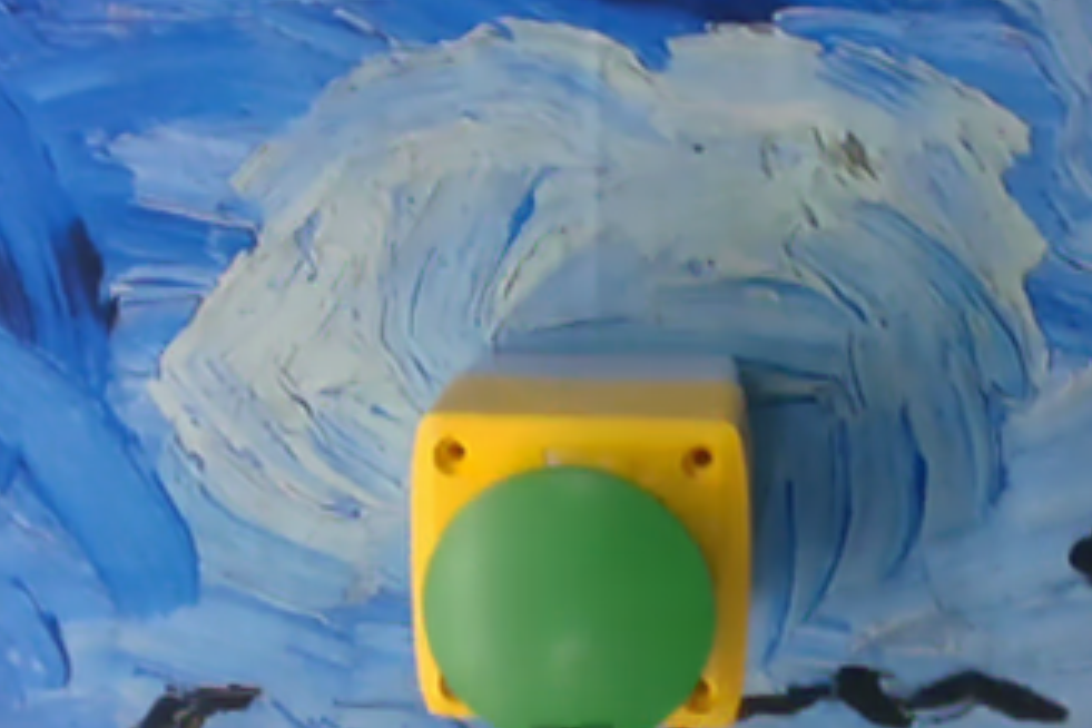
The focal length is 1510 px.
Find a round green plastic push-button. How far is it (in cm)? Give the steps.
Position in the image: (569, 586)
Endpoints: (424, 606), (712, 596)
Size in the image = √((712 - 424)² + (606 - 596)²) = 288 px
Actual size ≈ 5.8 cm
Distance from the camera = focal length · actual size / size in the image = 1510 · 5.8 / 288 = 30.4 cm
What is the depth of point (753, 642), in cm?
39.2
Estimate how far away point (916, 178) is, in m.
0.366
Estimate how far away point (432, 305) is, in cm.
38.3
